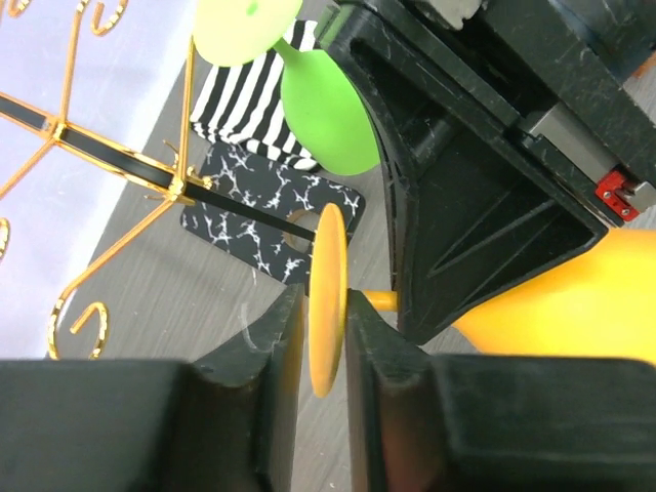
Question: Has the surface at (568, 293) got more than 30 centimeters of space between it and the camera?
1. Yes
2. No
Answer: 2.

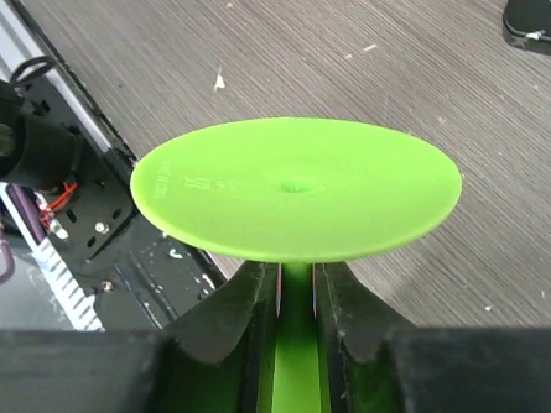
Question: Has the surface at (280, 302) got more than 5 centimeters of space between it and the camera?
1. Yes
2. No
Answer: 1.

